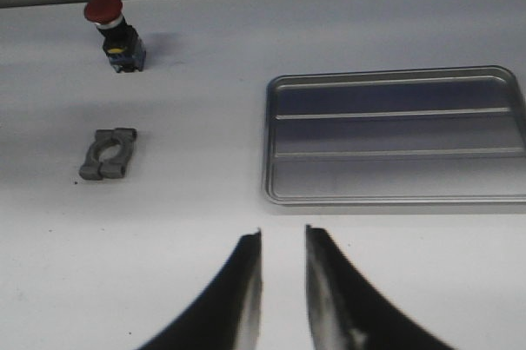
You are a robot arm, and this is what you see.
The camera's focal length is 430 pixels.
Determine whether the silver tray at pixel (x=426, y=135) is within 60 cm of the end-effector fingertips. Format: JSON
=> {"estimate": true}
